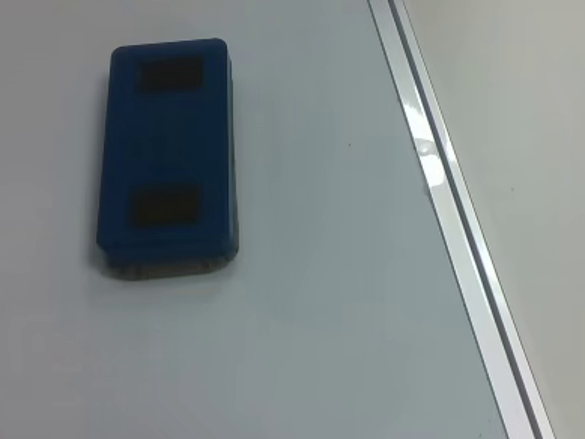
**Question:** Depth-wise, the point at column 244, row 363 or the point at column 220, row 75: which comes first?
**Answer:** The point at column 244, row 363

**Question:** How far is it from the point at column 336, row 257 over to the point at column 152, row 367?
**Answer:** 3.5 in

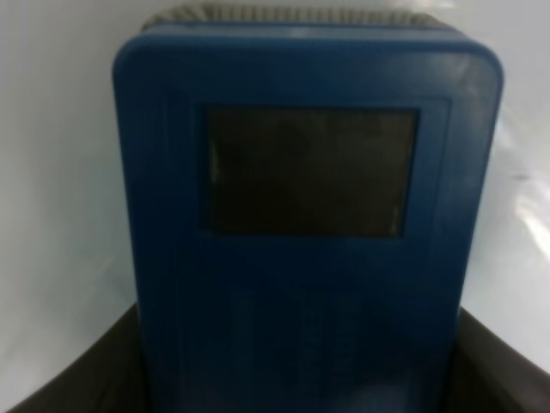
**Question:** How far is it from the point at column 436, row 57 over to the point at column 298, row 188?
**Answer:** 1.1 in

